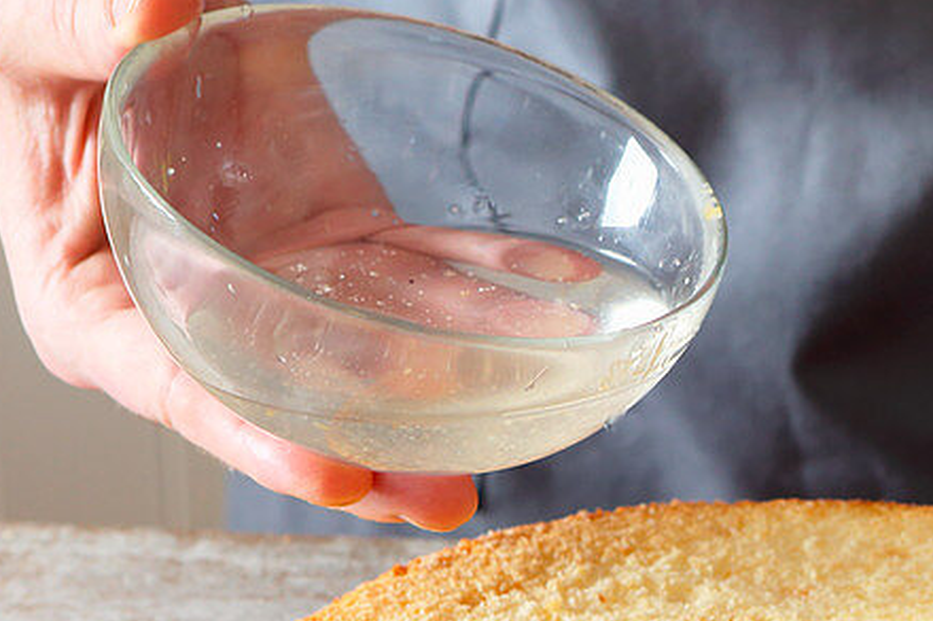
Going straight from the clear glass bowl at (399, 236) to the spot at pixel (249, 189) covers 3.6 cm.
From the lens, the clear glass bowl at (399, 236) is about 69.8 cm away.
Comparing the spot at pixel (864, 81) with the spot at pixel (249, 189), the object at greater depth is the spot at pixel (864, 81).
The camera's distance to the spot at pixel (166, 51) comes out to 65.7 cm.
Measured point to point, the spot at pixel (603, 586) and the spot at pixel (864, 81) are 18.1 cm apart.
